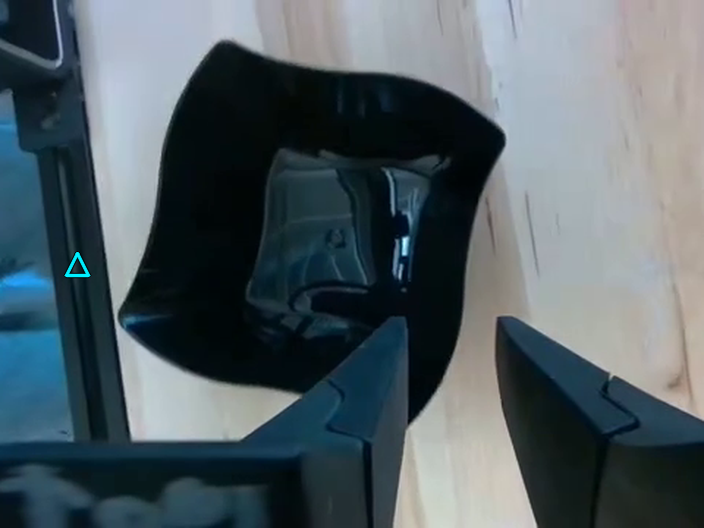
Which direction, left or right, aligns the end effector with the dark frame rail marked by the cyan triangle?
left
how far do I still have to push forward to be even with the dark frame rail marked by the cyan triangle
approximately 0.058 m
